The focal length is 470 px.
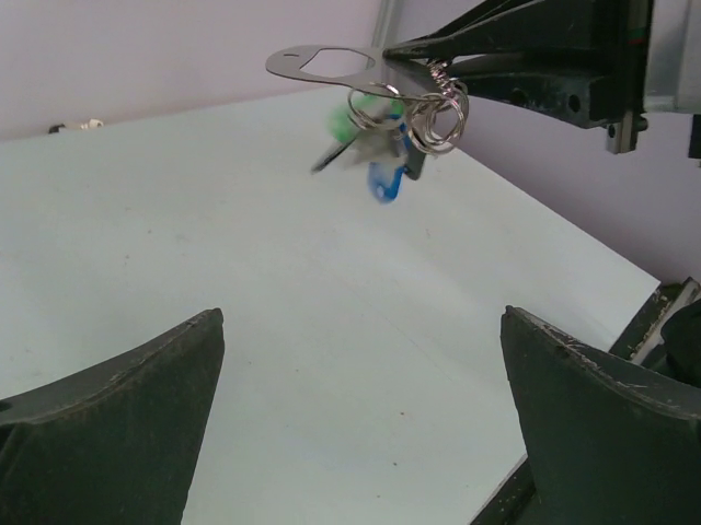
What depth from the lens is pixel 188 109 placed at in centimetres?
78.4

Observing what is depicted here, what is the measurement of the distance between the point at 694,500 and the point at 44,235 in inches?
23.82

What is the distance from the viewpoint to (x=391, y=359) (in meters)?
0.50

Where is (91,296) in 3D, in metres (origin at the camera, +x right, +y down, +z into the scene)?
(-0.260, 0.035, 0.480)

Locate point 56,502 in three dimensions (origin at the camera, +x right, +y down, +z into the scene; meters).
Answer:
(-0.044, 0.036, 0.071)

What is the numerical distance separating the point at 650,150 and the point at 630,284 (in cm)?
21.3

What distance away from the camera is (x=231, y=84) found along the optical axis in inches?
32.44

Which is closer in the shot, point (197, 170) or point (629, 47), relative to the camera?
point (629, 47)

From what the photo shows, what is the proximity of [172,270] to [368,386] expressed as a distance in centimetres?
25.0

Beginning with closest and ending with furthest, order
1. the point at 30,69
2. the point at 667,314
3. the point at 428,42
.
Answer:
the point at 428,42
the point at 30,69
the point at 667,314

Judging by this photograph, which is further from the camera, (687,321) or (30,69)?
(30,69)

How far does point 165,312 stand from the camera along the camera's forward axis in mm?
485

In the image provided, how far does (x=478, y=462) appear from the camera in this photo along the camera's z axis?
17.18 inches

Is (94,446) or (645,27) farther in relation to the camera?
(645,27)

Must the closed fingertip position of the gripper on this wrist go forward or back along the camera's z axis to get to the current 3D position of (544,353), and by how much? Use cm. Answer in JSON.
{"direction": "back", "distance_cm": 3.7}

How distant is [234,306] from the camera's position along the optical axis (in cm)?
50.9

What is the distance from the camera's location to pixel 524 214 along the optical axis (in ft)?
2.52

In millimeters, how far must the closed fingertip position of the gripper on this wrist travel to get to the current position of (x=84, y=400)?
84

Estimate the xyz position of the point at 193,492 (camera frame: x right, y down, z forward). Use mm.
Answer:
(-122, 180, 369)

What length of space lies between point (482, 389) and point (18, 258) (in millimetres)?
504

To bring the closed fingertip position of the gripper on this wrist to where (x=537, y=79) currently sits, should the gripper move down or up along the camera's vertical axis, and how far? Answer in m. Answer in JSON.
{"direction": "up", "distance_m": 0.102}

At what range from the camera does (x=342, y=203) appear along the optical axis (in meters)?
0.69

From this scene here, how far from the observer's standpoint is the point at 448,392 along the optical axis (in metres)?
0.49

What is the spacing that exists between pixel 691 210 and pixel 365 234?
50.6 cm

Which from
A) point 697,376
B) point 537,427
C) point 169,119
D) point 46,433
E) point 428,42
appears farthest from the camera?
point 169,119

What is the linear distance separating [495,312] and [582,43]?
1.426 feet

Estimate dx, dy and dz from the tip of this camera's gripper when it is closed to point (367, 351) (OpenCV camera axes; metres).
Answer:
(0.015, 0.076, 0.353)
